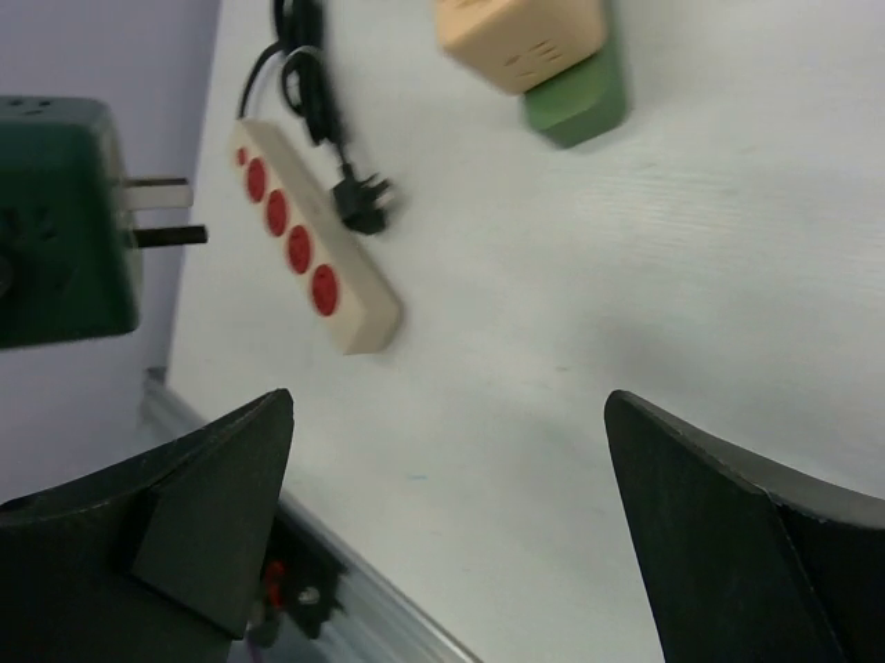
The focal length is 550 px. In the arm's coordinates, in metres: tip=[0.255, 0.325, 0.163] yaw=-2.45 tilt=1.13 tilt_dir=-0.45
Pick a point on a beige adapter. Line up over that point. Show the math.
Beige adapter: at (517, 42)
Where the gripper would land: (655, 398)
Error right in the image: about -0.024 m
Error up in the image: about 0.153 m
Image right, in the arm's axes = (cos(yaw), sin(yaw)) = (cos(-2.45), sin(-2.45)) = (-0.770, -0.638)
Image up, in the arm's axes = (-sin(yaw), cos(yaw)) = (0.638, -0.770)
Move = error right * image right + error up * image up = -0.024 * (-0.770, -0.638) + 0.153 * (0.638, -0.770) = (0.116, -0.102) m
New position = tip + move = (0.255, 0.325) + (0.116, -0.102) = (0.371, 0.223) m
Distance to move = sqrt(0.116^2 + (-0.102)^2) = 0.154 m
Lined up to begin with (within 0.02 m)? 0.154 >= 0.02, so no
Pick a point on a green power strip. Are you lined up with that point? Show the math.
Green power strip: at (578, 104)
Where the gripper would land: (655, 398)
Error right in the image: about -0.017 m
Error up in the image: about 0.140 m
Image right, in the arm's axes = (cos(yaw), sin(yaw)) = (cos(-2.45), sin(-2.45)) = (-0.770, -0.638)
Image up, in the arm's axes = (-sin(yaw), cos(yaw)) = (0.638, -0.770)
Move = error right * image right + error up * image up = -0.017 * (-0.770, -0.638) + 0.140 * (0.638, -0.770) = (0.102, -0.097) m
New position = tip + move = (0.255, 0.325) + (0.102, -0.097) = (0.357, 0.228) m
Distance to move = sqrt(0.102^2 + (-0.097)^2) = 0.141 m
Lined up (within 0.02 m)? 0.141 >= 0.02, so no
